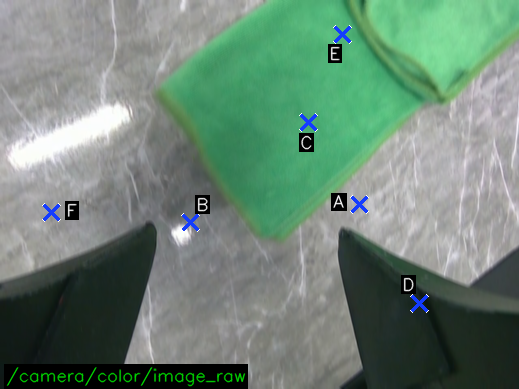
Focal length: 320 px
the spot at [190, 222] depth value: 23.9 cm.
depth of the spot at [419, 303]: 7.4 cm.
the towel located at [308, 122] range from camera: 25.4 cm.
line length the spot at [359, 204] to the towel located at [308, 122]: 9.5 cm.
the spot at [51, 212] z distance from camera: 20.5 cm.
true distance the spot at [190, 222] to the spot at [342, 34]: 19.3 cm.
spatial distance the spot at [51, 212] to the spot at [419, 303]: 21.7 cm.
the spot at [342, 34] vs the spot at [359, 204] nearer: The spot at [342, 34].
